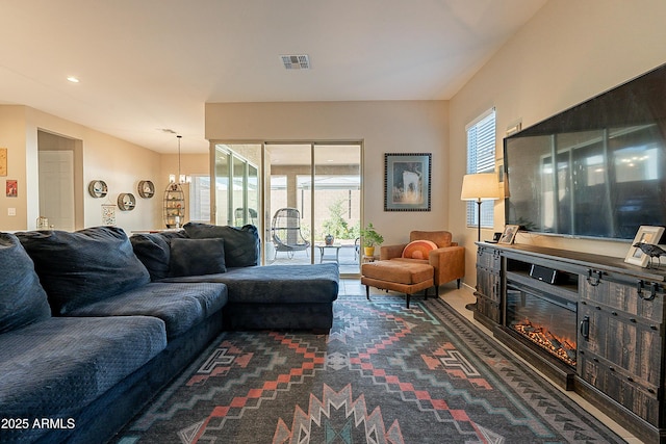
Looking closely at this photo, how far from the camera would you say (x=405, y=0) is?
2432 millimetres

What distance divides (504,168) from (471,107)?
1480 mm

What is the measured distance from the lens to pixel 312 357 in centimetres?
211

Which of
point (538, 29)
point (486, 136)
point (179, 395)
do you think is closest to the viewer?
point (179, 395)

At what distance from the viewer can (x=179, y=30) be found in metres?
2.83

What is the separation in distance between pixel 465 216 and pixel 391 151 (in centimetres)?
151

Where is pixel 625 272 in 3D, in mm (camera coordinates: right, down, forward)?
(1349, 235, 1354)

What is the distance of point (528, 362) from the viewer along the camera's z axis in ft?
6.63

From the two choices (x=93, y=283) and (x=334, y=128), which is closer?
(x=93, y=283)

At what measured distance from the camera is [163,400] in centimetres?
159

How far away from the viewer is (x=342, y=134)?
4.70m

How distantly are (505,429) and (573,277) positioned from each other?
1.11 meters

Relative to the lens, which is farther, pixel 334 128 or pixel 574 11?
pixel 334 128

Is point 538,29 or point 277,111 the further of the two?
point 277,111

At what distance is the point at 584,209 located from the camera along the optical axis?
190 centimetres

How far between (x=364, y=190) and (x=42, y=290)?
385cm

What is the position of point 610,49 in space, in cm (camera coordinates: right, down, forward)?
(180, -112, 191)

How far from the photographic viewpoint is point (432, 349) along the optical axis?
224 centimetres

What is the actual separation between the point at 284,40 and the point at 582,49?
254 cm

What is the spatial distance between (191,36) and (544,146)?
11.0 ft

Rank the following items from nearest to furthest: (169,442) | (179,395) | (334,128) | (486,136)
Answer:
(169,442), (179,395), (486,136), (334,128)

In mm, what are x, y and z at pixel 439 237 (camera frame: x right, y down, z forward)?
(1517, 222, 4184)

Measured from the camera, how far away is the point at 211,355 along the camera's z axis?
2.13 metres
